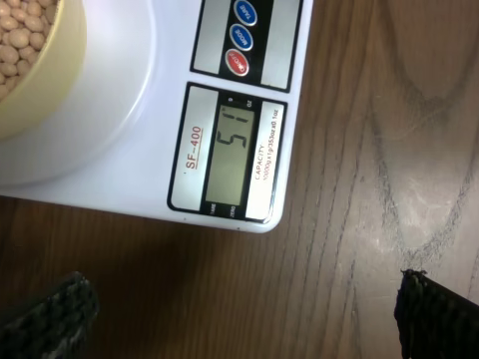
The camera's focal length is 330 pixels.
To grasp the bowl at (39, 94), the jaws have to slide left.
To grasp the scale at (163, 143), the jaws have to slide left.
Distance from the fingertips to the display: 96 millimetres.
In the camera picture, the vertical way to aim at the bowl is up.
The scale lies ahead of the gripper tips, along the gripper axis, by 87 millimetres.
Measured in the wrist cam image, the scale's vertical distance from the end effector's aim line is 16 millimetres up.
